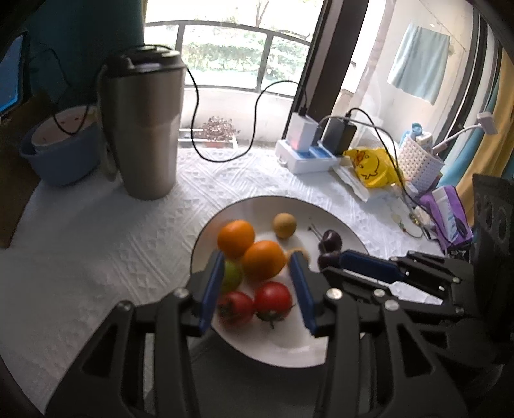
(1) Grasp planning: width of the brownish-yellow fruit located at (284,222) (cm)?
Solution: 2.5
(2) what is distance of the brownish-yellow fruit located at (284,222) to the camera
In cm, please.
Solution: 20.0
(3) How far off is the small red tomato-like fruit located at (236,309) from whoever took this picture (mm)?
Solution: 122
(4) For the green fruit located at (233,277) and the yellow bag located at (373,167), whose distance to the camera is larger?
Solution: yellow bag
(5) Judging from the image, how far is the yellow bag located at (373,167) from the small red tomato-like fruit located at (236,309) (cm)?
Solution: 30.2
